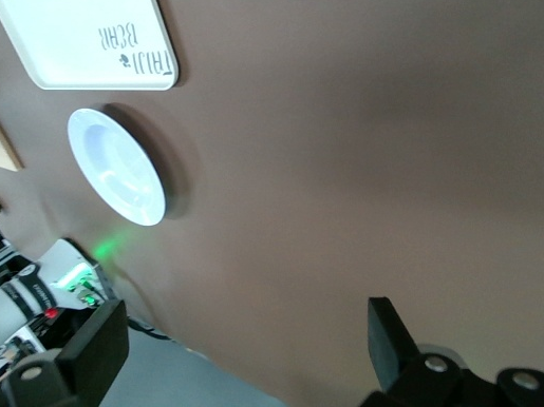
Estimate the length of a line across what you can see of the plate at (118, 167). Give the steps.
Physical size: about 21.4 cm
Edges: (77, 111), (157, 222)
Size in the image = sqrt((157 - 77)^2 + (222 - 111)^2) = 137 px
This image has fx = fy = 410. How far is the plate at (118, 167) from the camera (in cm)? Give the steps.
Depth = focal length * physical size / size in the image = 410 * 21.4 / 137 = 64.0 cm
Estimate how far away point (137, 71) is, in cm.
54.5
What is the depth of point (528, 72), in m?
0.291
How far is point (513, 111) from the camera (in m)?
0.310
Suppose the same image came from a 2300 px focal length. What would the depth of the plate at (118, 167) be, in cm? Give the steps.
Depth = focal length * physical size / size in the image = 2300 * 21.4 / 137 = 359.3 cm
